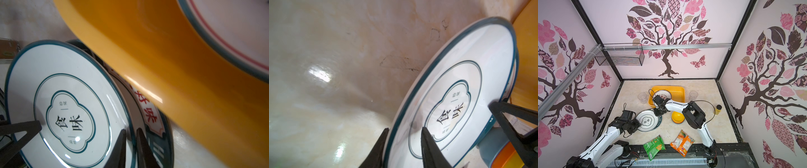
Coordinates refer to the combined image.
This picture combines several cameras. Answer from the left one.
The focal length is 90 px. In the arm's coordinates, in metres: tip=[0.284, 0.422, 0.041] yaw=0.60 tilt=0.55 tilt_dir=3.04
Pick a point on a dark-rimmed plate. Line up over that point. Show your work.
Dark-rimmed plate: at (154, 116)
Spot straight below the gripper: (130, 133)
Gap right in the picture ≈ 0.023 m
Gap up in the picture ≈ 0.022 m
Picture right, in the arm's axes = (cos(yaw), sin(yaw)) = (cos(0.60), sin(0.60)) = (0.825, 0.565)
Picture up, in the arm's axes = (-sin(yaw), cos(yaw)) = (-0.565, 0.825)
Move = gap right × picture right + gap up × picture up = 0.023 × (0.825, 0.565) + 0.022 × (-0.565, 0.825) = (0.007, 0.031) m
Target = tip + move = (0.284, 0.422) + (0.007, 0.031) = (0.291, 0.453) m
Length of the move = √(0.007² + 0.031²) = 0.032 m
Already lined up (within 0.02 m)? 0.032 ≥ 0.02, so no
